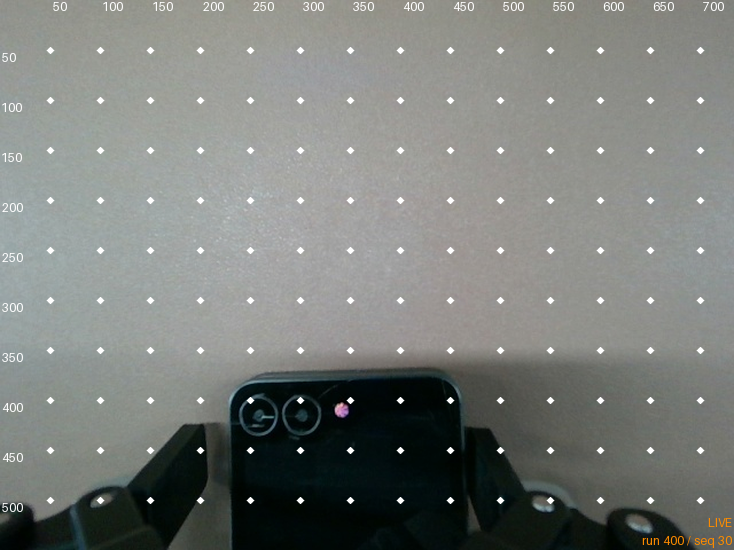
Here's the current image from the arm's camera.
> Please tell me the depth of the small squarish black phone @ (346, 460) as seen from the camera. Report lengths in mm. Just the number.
135
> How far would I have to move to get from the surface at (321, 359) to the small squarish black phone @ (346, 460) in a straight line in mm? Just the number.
34
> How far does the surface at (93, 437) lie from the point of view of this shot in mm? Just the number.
153
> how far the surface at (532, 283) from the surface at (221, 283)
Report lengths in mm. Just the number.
107
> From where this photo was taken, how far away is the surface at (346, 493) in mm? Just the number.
134
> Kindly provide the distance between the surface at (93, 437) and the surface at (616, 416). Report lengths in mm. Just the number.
178
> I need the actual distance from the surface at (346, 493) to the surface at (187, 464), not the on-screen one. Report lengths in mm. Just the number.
49
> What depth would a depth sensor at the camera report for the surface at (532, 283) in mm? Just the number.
149
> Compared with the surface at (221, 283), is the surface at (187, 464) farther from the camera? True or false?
false
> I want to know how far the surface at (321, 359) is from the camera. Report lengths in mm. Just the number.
151
